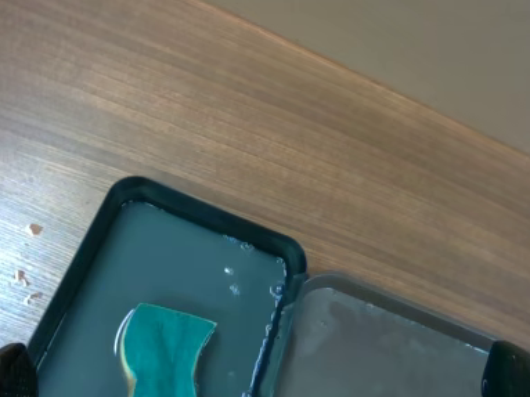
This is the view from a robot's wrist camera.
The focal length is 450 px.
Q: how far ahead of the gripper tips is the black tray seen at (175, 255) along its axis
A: 28.2cm ahead.
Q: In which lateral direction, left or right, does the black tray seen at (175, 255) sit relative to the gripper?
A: Left!
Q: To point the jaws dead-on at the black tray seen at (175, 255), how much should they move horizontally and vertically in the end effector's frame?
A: The gripper should go 7.9cm to the left and 14.9cm down.
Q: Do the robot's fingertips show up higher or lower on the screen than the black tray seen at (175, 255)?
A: The robot's fingertips are lower in the photo.
